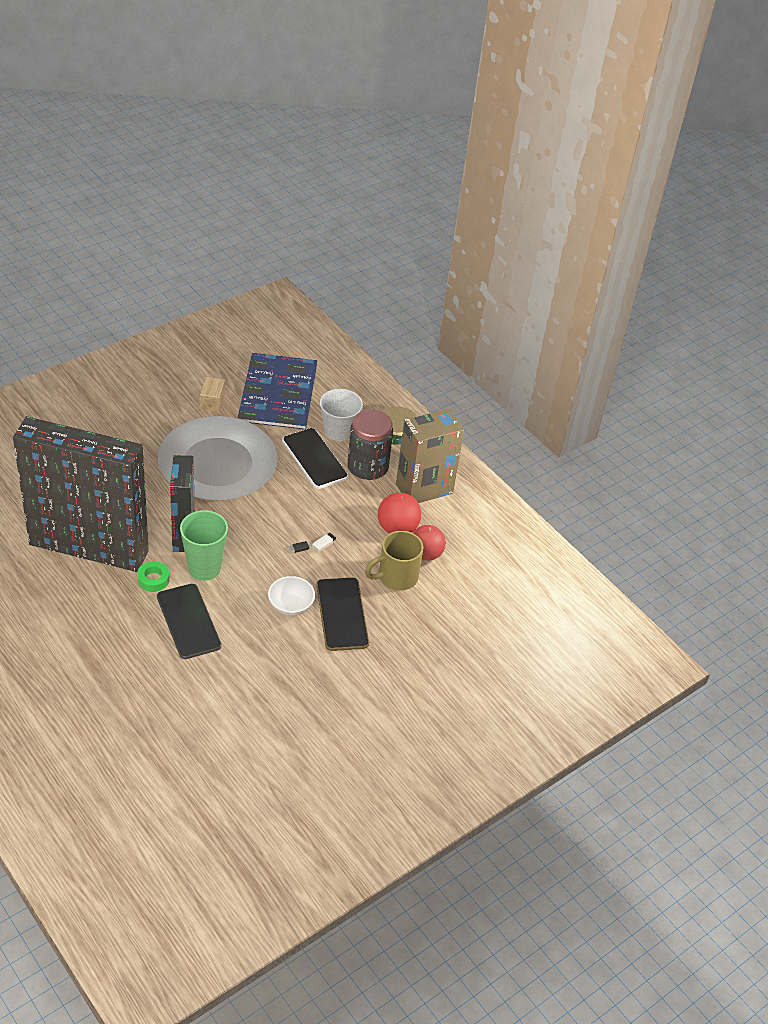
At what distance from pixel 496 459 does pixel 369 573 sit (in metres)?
1.35

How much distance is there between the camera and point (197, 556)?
8.152 feet

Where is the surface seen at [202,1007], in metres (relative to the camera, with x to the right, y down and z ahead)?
(-0.261, 0.712, 2.010)

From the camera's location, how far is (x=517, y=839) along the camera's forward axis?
119.12 inches

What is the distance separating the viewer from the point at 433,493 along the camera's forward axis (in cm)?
272.0

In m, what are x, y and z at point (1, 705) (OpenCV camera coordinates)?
(-0.636, 0.322, 2.326)

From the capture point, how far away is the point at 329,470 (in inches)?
108.35

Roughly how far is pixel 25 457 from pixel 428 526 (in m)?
0.74

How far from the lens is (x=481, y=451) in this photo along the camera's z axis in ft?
12.59

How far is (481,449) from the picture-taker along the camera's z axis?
3.84m

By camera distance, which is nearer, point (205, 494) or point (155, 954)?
point (155, 954)

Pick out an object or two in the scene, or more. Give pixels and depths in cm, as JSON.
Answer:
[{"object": "cup", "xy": [339, 412], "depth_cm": 284.7}, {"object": "plug", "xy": [323, 542], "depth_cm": 261.7}]

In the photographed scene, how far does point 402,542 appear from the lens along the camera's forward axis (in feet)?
8.46

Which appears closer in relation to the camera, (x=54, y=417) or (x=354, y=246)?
(x=54, y=417)

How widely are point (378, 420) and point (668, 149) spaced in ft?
3.50

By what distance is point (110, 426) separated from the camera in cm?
279.6

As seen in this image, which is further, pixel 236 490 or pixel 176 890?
pixel 236 490

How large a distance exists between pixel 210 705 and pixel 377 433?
24.91 inches
